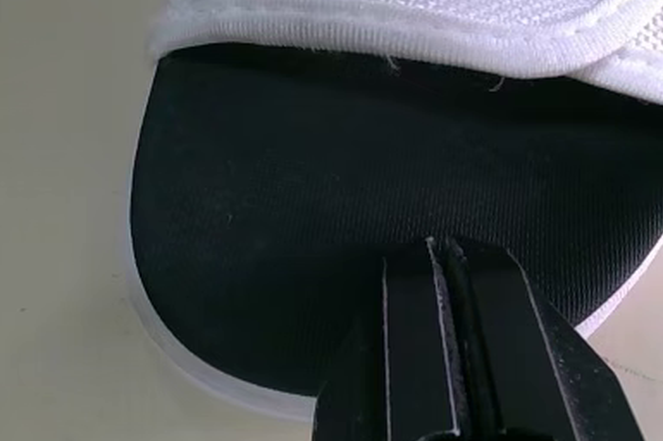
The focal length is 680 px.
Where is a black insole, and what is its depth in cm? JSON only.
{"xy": [290, 164], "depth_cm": 10.1}
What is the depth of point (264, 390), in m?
0.10
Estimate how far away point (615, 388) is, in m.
0.07
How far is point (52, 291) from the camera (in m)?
0.11
